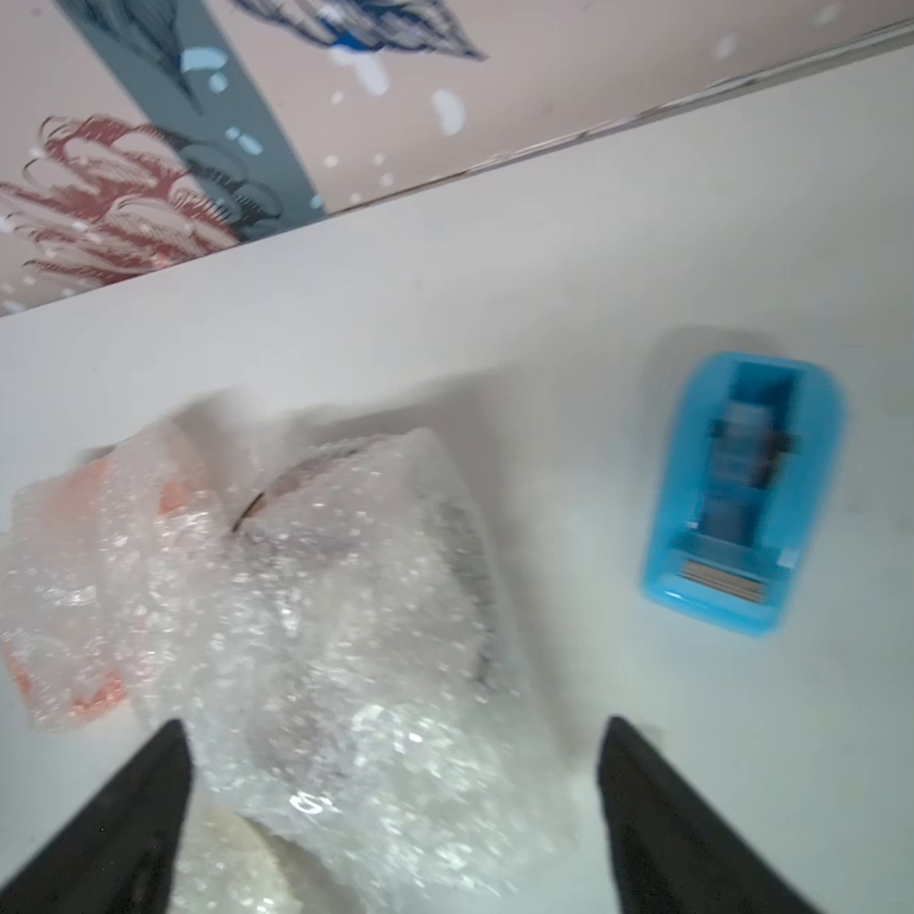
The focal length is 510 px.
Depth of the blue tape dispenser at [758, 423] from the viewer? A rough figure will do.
20 centimeters
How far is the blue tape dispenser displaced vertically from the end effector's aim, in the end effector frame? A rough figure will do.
1 centimeter up
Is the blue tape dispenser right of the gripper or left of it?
right
